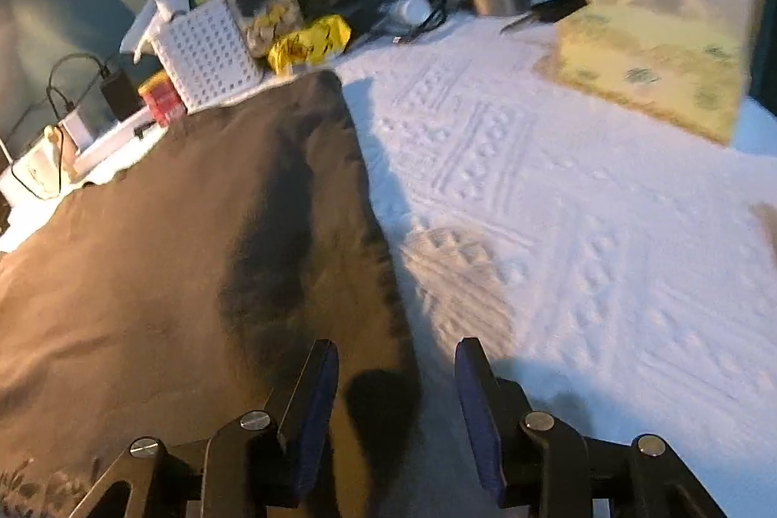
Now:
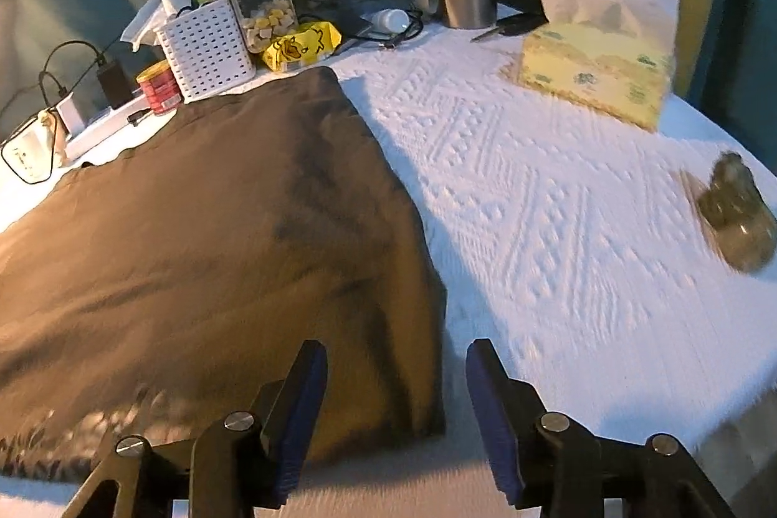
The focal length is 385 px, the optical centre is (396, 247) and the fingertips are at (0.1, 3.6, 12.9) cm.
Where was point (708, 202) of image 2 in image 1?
out of view
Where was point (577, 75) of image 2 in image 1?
[628, 71]
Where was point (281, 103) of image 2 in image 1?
[269, 116]
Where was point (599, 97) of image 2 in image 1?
[657, 100]
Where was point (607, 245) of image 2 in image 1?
[664, 325]
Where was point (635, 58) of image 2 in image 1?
[701, 48]
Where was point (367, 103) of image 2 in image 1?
[369, 112]
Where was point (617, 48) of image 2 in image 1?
[677, 35]
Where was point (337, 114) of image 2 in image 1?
[327, 128]
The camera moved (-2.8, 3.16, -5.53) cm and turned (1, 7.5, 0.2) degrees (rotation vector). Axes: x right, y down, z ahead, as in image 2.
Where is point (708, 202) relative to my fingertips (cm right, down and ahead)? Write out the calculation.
Same point in image 1: out of view, so can't triangulate
Estimated depth: about 17.4 cm
Right of the camera: about 18.7 cm
Down from the camera: about -2.7 cm
From the fingertips = (right, down, depth) - fingertips = (18.7, -2.7, 17.4) - (0.1, 3.6, 12.9) = (18.6, -6.3, 4.5) cm
Would the fingertips close on that exact spot? no
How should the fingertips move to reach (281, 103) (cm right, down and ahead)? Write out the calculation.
Same point in image 1: (269, 116)
Lens distortion: small
Corrected for the turn = (269, 116) rotated by (-1, -7.5, -0.2) degrees = (211, 117)
Shift in x = 211 - 281 = -70 px
Pixels from centre = 211 - 396 = -185 px
Depth = (focal length * move right - pixels from centre * move ahead) / shift = (385 * (-2.8) - (-185) * (-5.53)) / (-70) = (-1078 - 1023.05) / (-70) = -2101.05 / (-70) = 30.0 cm
Right of the camera: about -9.7 cm
Down from the camera: about -12.2 cm
From the fingertips = (right, down, depth) - fingertips = (-9.7, -12.2, 30.0) - (0.1, 3.6, 12.9) = (-9.8, -15.8, 17.1) cm
Would the fingertips close on that exact spot? no
